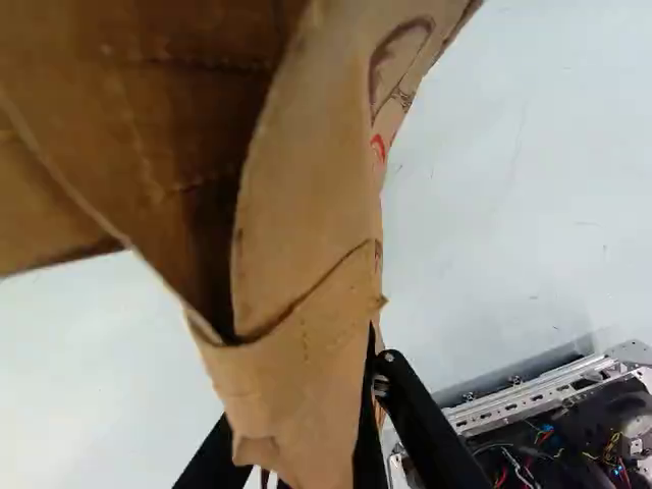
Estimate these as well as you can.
### Looking at this photo, what's the depth of point (174,418)?
I'd say 0.62 meters.

### Compared with point (530,475), is point (581,334) closer to the camera? Yes or no?
No.

### How far is point (530,475) located from point (396,149)?
Roughly 0.63 meters in a straight line.

### Please compare point (205,411) and point (396,149) and say which is nearer to the camera.
Point (396,149) is nearer.

